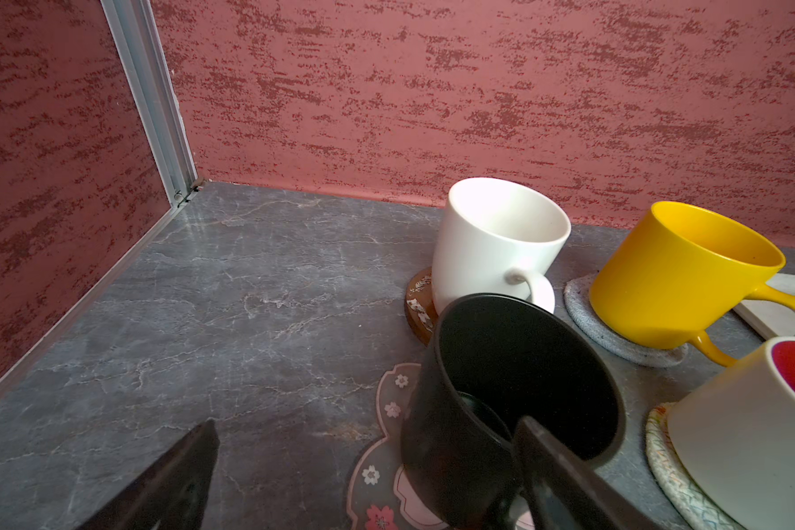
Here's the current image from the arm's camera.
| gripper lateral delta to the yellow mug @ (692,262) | right by 0.24m |
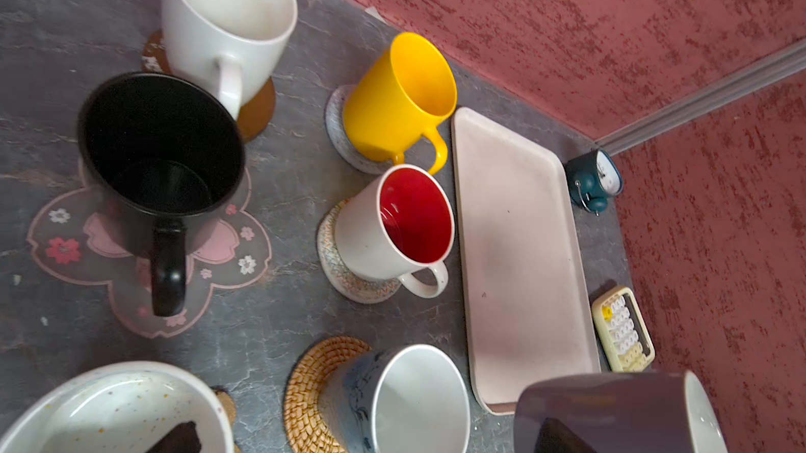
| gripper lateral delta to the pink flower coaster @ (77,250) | left by 0.19m |
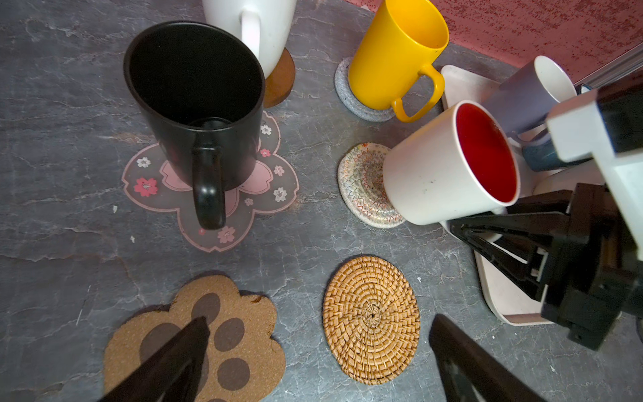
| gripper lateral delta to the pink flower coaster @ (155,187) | left by 0.14m |
